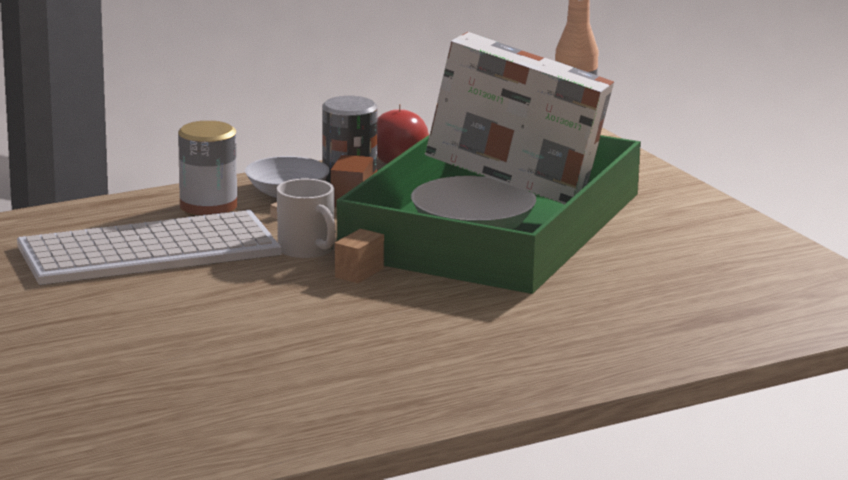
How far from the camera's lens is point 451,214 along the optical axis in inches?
112.06

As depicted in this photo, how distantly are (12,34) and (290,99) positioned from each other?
4.867 ft

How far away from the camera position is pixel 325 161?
2.952 metres

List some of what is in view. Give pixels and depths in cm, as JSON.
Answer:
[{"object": "can", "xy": [207, 168], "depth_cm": 281.7}, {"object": "bowl", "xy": [474, 201], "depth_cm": 286.3}]

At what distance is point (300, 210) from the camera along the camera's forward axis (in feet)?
8.871

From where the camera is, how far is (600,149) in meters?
2.951

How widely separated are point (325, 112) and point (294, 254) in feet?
0.902

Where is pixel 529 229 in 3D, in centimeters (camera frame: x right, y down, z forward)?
(13.4, -1.3, 282.1)

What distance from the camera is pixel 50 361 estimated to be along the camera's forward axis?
243.4 cm

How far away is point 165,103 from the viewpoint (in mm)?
5675

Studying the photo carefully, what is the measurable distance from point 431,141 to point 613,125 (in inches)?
109.12

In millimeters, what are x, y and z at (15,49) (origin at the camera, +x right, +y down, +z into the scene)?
(-795, -371, 4312)

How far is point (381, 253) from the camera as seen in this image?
8.815 ft

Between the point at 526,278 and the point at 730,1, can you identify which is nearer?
the point at 526,278

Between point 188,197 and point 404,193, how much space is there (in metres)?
0.279

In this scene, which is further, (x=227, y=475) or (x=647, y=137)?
(x=647, y=137)

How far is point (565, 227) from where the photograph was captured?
270.3 cm
